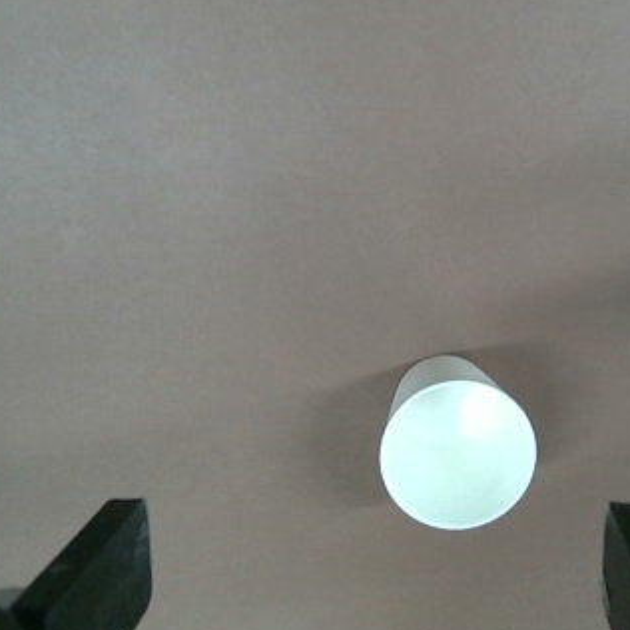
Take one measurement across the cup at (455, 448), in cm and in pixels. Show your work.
Physical span ≈ 7.8 cm
Edges: (420, 520), (491, 379)
Span in the image = √((491 − 420)² + (520 − 379)²) = 158 px
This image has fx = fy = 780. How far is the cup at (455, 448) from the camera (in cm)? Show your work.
Depth = focal length × physical span ÷ span in the image = 780 × 7.8 ÷ 158 = 38.5 cm
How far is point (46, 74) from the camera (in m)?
0.420
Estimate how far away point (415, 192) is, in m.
0.440
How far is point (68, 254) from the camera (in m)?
0.434
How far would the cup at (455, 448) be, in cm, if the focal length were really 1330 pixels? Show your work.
Depth = focal length × physical span ÷ span in the image = 1330 × 7.8 ÷ 158 = 65.7 cm
